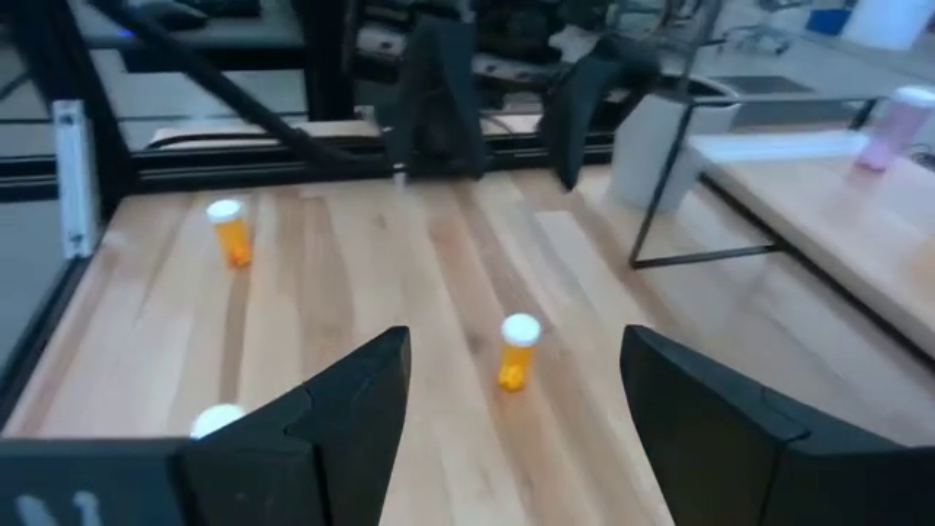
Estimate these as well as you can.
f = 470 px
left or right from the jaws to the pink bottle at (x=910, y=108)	right
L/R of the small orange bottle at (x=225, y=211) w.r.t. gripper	left
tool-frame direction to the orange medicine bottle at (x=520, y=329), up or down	down
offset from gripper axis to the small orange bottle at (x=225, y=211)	232 millimeters to the left, 46 millimeters down
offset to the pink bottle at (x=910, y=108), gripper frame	324 millimeters to the right, 42 millimeters up, 283 millimeters forward
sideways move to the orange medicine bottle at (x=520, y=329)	23 millimeters to the right
